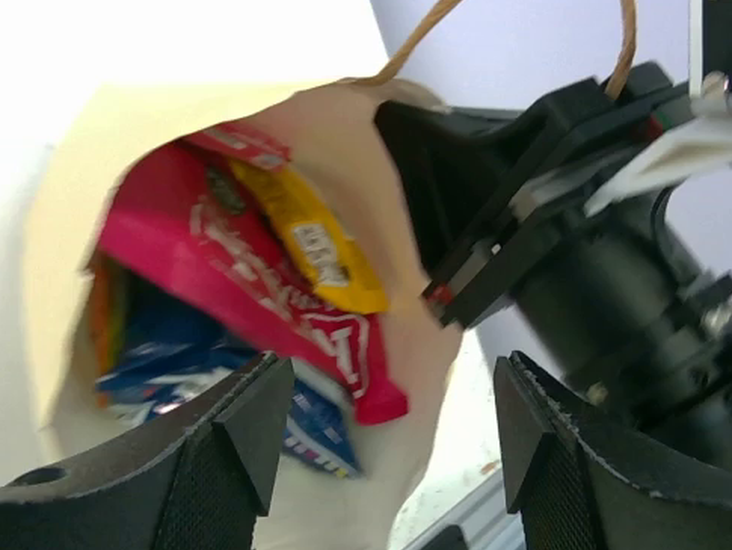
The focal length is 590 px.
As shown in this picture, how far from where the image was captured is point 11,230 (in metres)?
0.418

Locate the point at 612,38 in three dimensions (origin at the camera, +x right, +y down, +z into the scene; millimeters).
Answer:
(263, -252, 613)

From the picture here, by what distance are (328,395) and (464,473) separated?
1.309 feet

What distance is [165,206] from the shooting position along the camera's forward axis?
0.270 meters

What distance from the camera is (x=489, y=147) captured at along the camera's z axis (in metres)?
0.185

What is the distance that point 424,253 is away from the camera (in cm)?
23.7

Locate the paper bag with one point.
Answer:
[59,218]

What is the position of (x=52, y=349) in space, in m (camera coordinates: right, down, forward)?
(-0.114, 0.027, 0.223)

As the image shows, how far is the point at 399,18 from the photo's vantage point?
2.576 feet

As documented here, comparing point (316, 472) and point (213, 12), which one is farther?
point (213, 12)

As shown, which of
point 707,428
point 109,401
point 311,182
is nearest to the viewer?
point 707,428

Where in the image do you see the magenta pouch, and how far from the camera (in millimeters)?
(228, 256), 281 millimeters

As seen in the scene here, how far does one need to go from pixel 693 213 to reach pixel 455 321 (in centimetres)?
49.1

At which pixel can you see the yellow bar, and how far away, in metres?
(311, 242), 0.315 metres

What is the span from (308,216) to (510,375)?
0.674 feet

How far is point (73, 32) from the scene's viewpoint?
1.584ft

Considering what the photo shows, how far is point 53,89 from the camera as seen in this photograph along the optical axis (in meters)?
0.462

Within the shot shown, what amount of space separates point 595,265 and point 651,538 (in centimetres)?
11.8

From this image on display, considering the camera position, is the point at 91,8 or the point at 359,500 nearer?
the point at 359,500

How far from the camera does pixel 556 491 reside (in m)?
0.096
